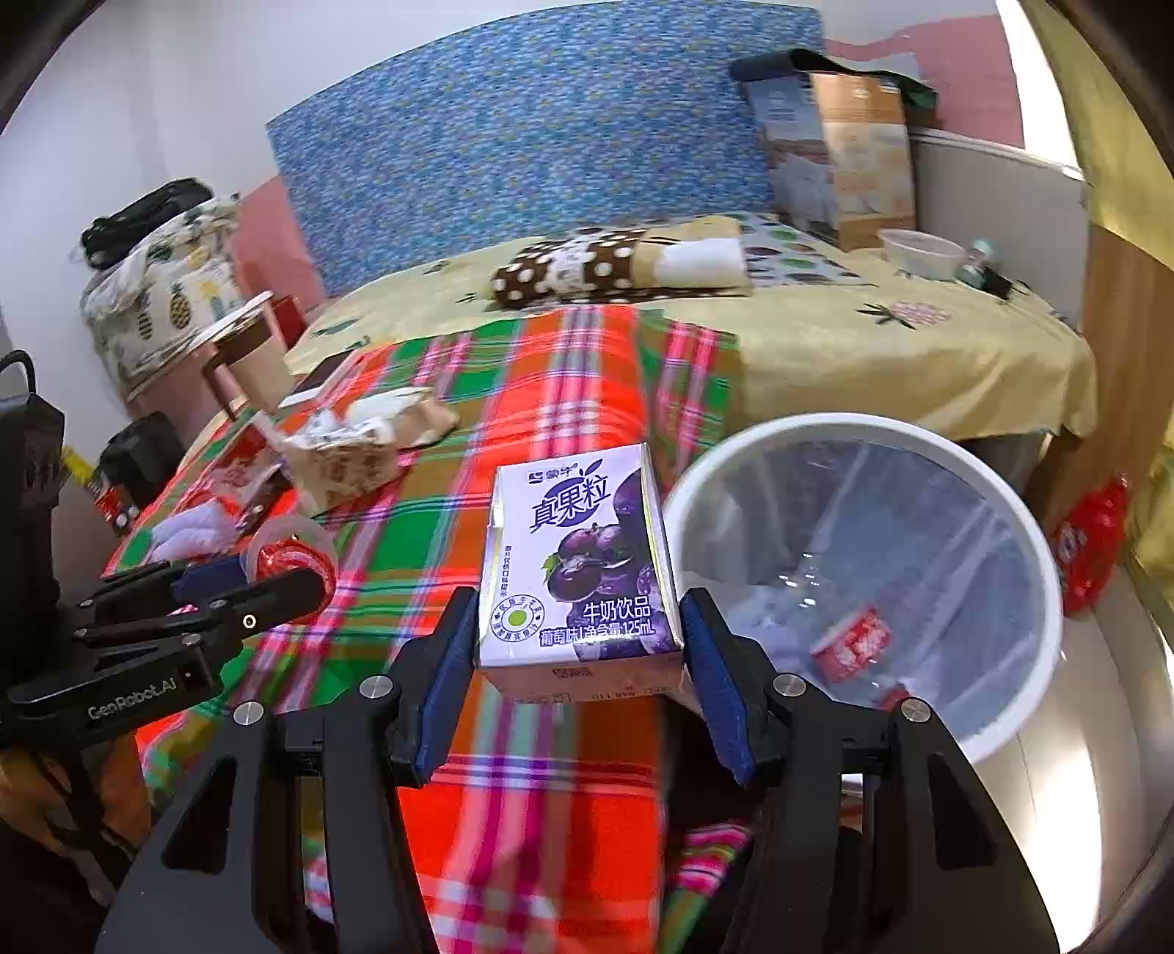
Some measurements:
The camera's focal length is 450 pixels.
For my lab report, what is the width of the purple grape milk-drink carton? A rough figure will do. about 50 millimeters
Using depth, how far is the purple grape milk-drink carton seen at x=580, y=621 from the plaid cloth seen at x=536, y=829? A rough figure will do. about 93 millimeters
